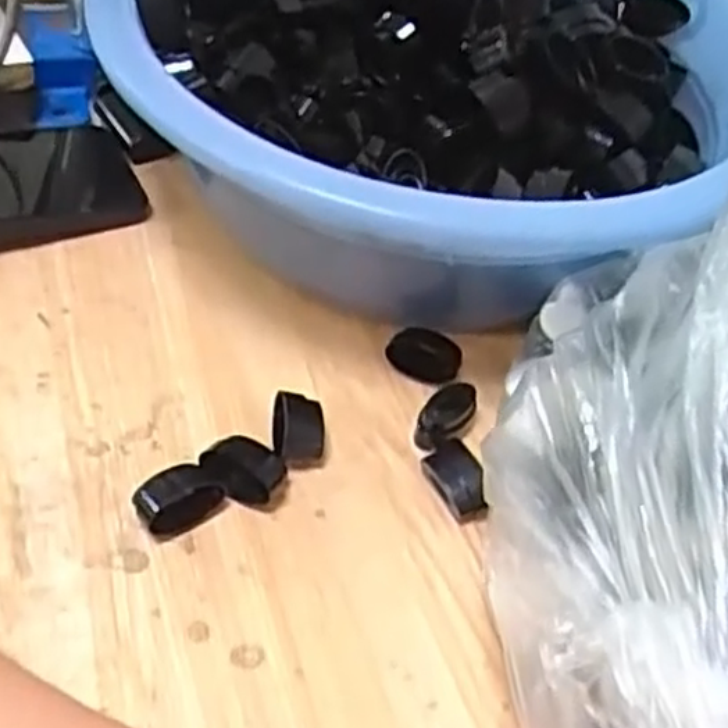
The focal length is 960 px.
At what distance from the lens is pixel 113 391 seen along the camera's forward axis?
0.432 metres

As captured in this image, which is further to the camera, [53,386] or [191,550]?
[53,386]

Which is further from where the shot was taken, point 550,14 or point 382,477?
point 550,14

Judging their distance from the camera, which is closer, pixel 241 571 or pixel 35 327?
pixel 241 571

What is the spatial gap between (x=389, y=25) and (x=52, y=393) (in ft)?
0.944

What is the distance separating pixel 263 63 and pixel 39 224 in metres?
0.140

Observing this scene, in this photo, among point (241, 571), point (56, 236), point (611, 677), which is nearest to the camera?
point (611, 677)

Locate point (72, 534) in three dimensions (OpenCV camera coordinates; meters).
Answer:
(-0.115, 0.067, 0.375)

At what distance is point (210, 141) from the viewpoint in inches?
15.11

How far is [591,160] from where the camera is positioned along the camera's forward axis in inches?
19.29

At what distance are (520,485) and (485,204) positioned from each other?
0.123 m

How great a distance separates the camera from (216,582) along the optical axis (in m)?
0.370

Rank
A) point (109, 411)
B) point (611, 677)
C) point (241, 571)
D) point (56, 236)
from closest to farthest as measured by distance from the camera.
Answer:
1. point (611, 677)
2. point (241, 571)
3. point (109, 411)
4. point (56, 236)

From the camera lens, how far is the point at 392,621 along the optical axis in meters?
0.369

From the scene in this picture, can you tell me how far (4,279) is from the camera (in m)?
0.471

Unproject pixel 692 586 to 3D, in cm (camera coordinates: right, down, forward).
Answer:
(9.0, 6.1, 26.7)

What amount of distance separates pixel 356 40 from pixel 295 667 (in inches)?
13.83

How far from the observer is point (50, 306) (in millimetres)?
458

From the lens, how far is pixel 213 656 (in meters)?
0.351

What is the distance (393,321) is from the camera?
0.477 meters

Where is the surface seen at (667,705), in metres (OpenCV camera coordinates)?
(0.073, 0.082, 0.233)

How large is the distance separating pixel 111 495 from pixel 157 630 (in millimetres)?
63

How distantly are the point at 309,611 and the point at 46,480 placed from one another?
0.122m
